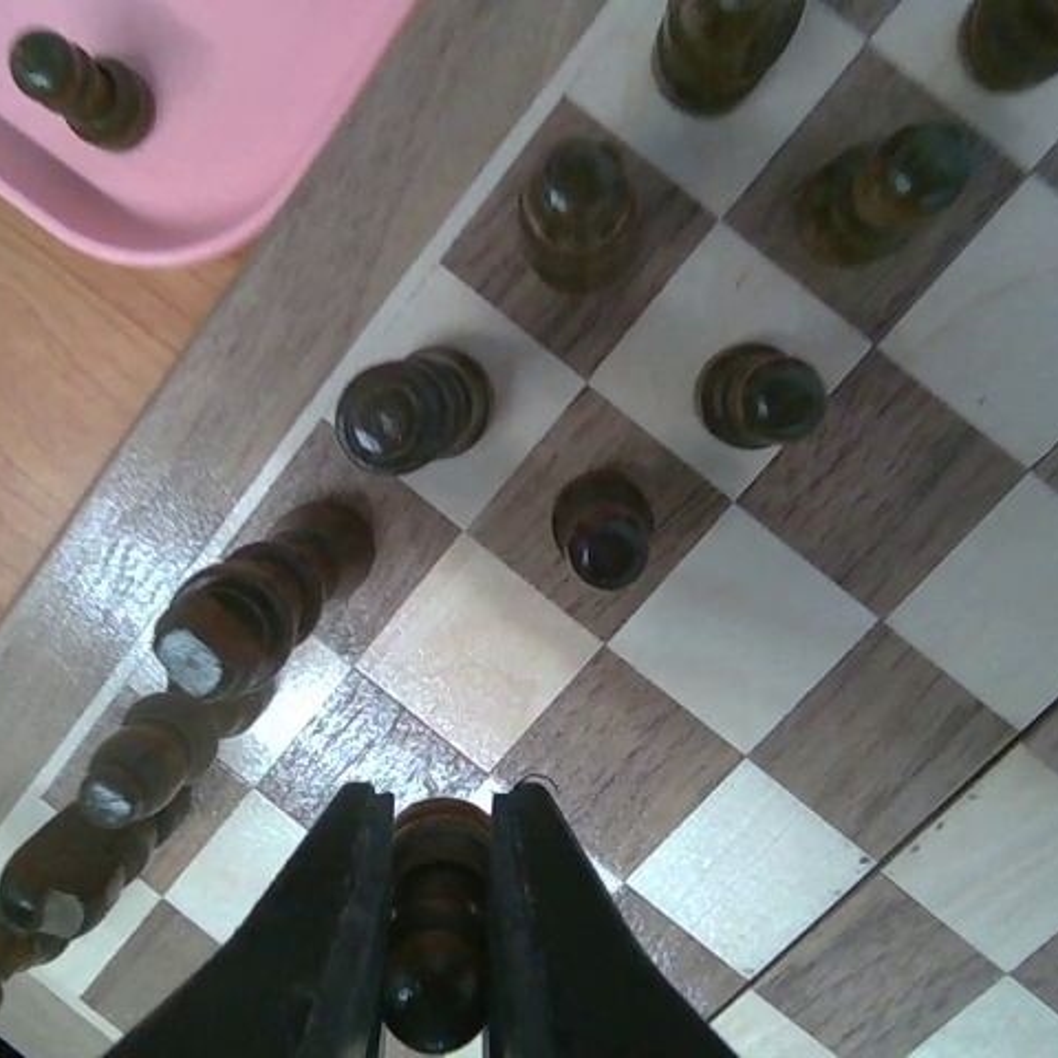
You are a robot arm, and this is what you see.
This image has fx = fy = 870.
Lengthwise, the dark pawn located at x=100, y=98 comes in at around 26mm.
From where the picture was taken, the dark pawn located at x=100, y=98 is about 145mm away.
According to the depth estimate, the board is 139mm from the camera.
